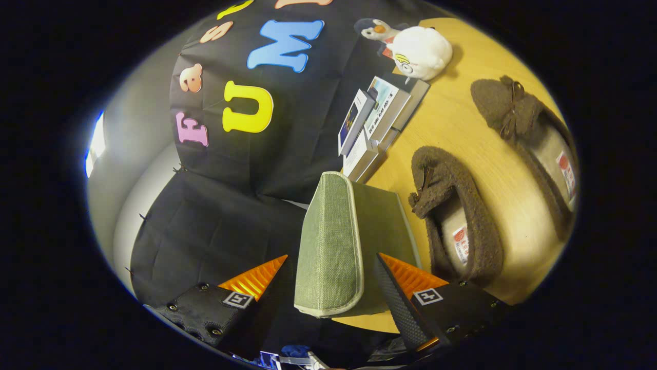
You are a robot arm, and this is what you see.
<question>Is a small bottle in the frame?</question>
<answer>no</answer>
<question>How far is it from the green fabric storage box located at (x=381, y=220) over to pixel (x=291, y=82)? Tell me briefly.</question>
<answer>It comes to 759 mm.</answer>
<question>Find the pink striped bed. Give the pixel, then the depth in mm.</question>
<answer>I don't see a pink striped bed.</answer>
